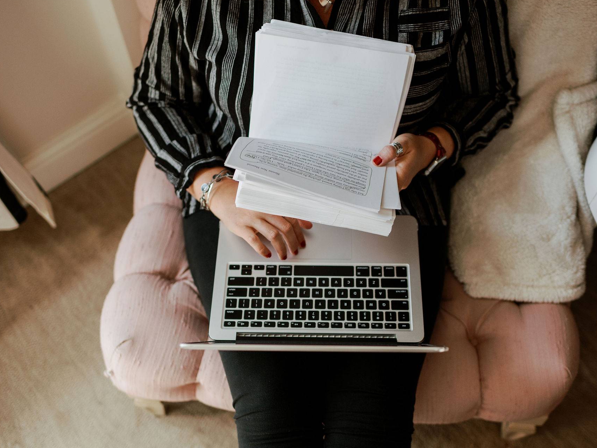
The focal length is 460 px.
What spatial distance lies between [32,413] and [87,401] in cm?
13

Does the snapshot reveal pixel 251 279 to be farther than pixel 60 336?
No

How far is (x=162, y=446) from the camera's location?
1.13 metres

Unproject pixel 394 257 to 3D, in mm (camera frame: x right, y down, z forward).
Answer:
(170, 59, 812)

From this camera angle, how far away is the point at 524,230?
90cm

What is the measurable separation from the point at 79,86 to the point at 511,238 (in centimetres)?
122

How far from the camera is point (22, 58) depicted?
3.91 ft

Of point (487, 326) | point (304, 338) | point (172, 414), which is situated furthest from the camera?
point (172, 414)

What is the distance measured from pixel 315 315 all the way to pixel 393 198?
0.24 meters

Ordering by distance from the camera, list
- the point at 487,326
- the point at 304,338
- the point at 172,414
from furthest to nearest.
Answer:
1. the point at 172,414
2. the point at 487,326
3. the point at 304,338

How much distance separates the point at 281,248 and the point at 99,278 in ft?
2.55

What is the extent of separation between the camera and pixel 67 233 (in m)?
1.42

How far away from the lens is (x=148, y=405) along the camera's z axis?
1086 mm

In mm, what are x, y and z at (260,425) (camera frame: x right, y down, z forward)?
(-64, 339, 780)

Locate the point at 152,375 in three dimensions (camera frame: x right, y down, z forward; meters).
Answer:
(-0.28, 0.29, 0.90)

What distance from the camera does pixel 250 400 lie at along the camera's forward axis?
791 mm

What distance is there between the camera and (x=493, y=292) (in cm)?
92

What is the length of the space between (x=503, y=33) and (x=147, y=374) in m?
0.92

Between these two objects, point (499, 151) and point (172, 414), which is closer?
point (499, 151)

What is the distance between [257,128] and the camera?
0.74 metres

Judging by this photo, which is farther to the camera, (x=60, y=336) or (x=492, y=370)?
(x=60, y=336)

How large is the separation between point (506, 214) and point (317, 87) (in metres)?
0.48

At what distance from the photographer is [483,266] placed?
0.93m
